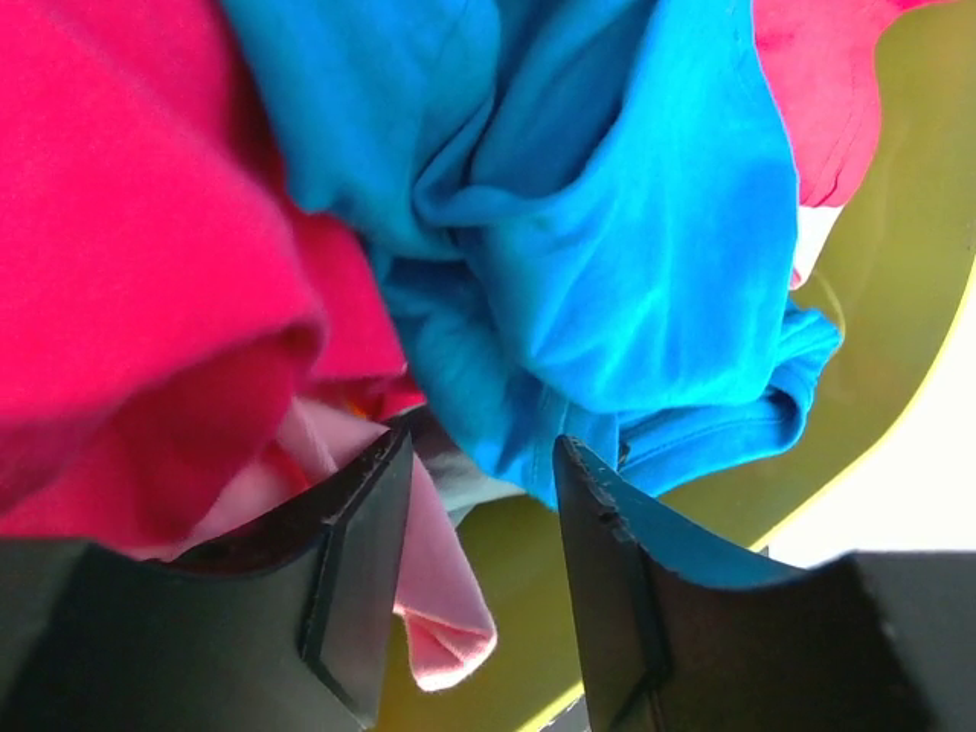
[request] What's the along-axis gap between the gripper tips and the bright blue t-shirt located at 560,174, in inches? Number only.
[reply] 0.7
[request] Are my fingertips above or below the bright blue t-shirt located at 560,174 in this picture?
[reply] below
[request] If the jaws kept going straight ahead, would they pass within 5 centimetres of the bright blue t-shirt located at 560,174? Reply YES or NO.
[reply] NO
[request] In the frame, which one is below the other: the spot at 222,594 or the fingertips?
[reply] the spot at 222,594
